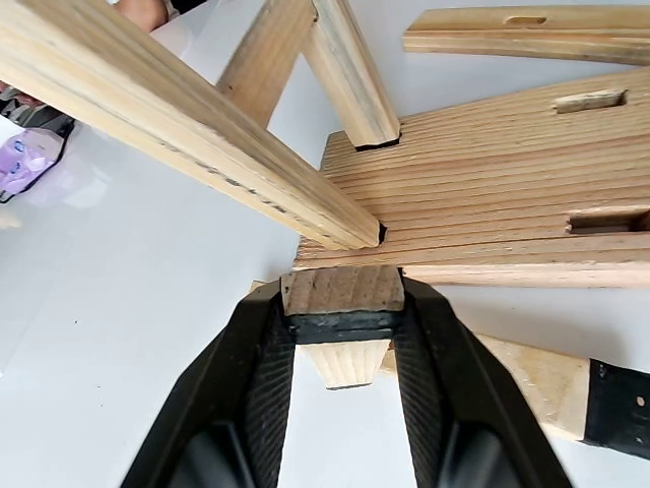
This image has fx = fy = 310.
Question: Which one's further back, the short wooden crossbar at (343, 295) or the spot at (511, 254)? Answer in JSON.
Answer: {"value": "spot at (511, 254)"}

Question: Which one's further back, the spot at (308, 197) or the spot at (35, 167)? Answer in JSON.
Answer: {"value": "spot at (35, 167)"}

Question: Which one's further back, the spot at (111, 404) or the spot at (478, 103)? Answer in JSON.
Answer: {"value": "spot at (111, 404)"}

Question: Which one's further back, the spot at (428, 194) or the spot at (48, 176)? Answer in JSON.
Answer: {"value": "spot at (48, 176)"}

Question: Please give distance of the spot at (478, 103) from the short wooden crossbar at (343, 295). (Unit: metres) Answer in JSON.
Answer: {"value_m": 0.206}

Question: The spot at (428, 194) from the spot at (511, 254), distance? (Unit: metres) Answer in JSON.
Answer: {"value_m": 0.064}

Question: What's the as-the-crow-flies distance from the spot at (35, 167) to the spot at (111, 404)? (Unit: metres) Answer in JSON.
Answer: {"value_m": 0.595}

